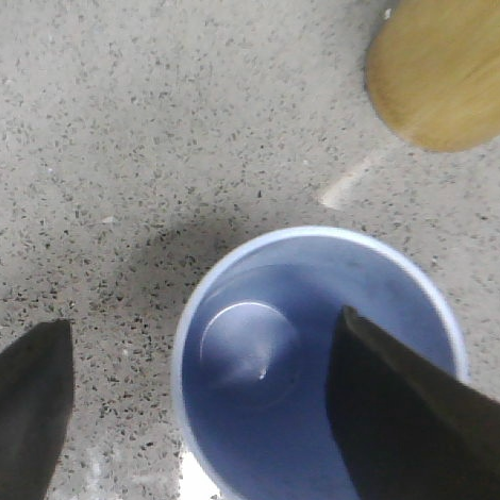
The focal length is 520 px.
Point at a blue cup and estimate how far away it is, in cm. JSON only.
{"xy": [253, 343], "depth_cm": 23.7}
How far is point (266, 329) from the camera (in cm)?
23.9
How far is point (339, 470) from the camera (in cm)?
15.6
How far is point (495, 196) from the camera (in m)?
0.264
